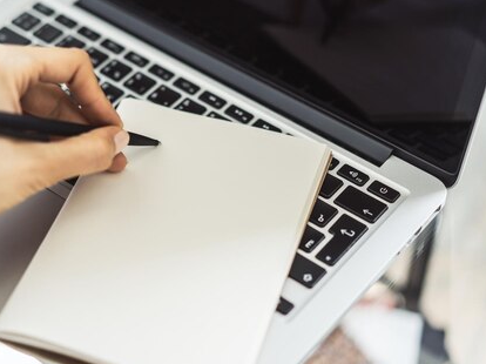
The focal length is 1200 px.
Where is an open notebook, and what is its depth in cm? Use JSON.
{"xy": [170, 255], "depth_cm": 65.3}
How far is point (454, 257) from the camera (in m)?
0.777
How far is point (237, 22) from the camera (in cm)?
77.0
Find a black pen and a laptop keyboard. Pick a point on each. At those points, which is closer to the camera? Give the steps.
Black pen: pixel (36, 127), depth: about 62.0 cm
Laptop keyboard: pixel (173, 91), depth: about 77.5 cm
Comparison: 62.0 < 77.5
Answer: black pen
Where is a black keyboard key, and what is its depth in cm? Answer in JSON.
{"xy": [341, 240], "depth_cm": 68.7}
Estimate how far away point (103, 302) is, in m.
0.637
